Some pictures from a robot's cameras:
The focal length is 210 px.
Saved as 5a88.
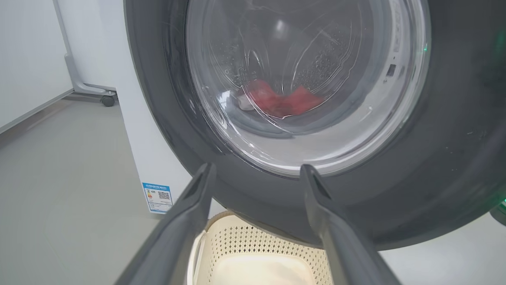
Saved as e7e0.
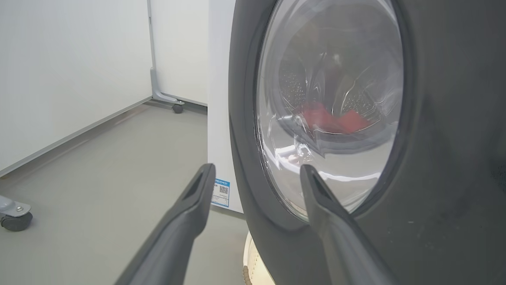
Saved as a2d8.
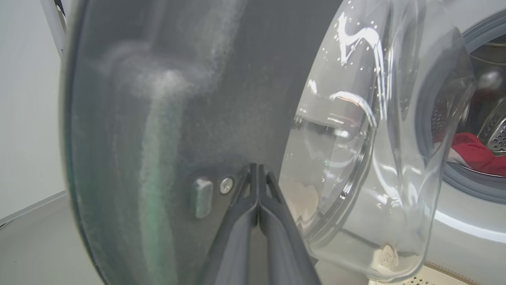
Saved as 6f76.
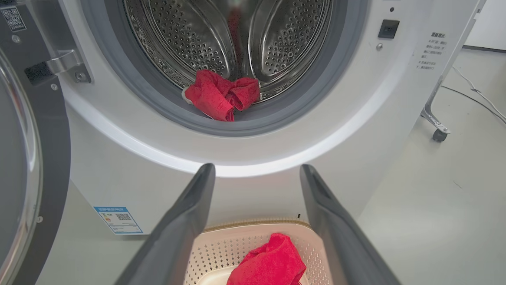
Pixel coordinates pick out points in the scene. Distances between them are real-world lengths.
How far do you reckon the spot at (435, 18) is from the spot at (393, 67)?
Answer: 2.6 inches
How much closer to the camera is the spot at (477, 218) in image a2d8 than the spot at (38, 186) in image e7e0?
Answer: 9.5 inches
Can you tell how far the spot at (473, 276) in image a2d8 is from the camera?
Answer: 15.7 inches
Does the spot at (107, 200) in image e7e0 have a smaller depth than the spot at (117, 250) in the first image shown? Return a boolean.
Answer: false
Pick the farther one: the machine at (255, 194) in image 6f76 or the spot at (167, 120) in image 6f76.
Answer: the machine at (255, 194) in image 6f76
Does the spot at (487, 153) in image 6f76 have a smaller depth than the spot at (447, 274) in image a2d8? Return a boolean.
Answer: false
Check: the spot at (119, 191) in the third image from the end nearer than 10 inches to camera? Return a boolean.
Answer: false
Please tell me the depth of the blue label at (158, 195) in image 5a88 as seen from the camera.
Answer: 20.1 inches
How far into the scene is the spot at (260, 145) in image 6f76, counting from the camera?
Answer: 13.8 inches
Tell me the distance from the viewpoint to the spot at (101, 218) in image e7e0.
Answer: 22.3 inches
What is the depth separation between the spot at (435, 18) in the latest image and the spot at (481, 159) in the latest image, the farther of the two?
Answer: 20.9 inches
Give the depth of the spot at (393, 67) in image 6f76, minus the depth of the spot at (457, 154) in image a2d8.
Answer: -5.5 inches
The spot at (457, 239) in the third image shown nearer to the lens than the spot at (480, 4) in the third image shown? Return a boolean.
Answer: false
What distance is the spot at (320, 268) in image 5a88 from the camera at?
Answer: 16.4 inches
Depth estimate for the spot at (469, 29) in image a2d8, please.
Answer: 11.2 inches
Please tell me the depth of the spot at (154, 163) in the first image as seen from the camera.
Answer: 17.9 inches
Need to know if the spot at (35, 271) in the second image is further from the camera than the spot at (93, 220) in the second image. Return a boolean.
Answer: false
